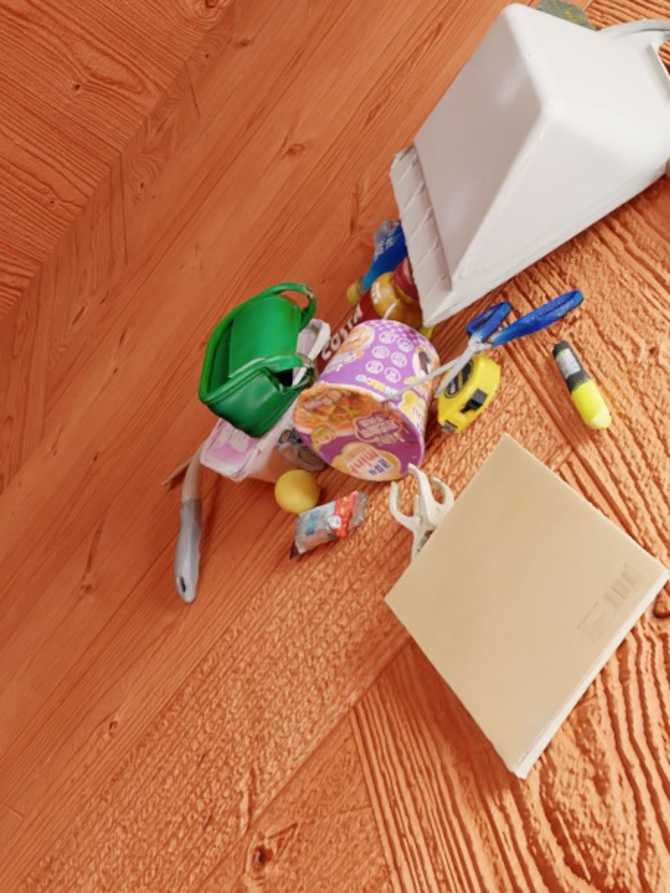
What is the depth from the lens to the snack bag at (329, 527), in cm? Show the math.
Edge pixels: (293, 536), (366, 508)
Physical size parallel to the image plane ≈ 6.6 cm
Size in pixels = √((366 − 293)² + (536 − 508)²) = 78 px
Focal length ≈ 1350 px
Depth = focal length × physical size / size in pixels = 1350 × 6.6 / 78 = 114.2 cm
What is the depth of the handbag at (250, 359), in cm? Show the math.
Edge pixels: (261, 291), (261, 437)
Physical size parallel to the image plane ≈ 13.6 cm
Size in pixels = 437 − 291 = 146 px
Depth = focal length × physical size / size in pixels = 1350 × 13.6 / 146 = 125.8 cm
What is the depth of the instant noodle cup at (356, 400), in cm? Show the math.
Edge pixels: (373, 320), (373, 482)
Physical size parallel to the image plane ≈ 13.4 cm
Size in pixels = 482 − 320 = 162 px
Depth = focal length × physical size / size in pixels = 1350 × 13.4 / 162 = 111.7 cm
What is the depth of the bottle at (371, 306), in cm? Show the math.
Edge pixels: (327, 355), (432, 328)
Physical size parallel to the image plane ≈ 9.6 cm
Size in pixels = √((432 − 327)² + (355 − 328)²) = 108 px
Depth = focal length × physical size / size in pixels = 1350 × 9.6 / 108 = 120.0 cm
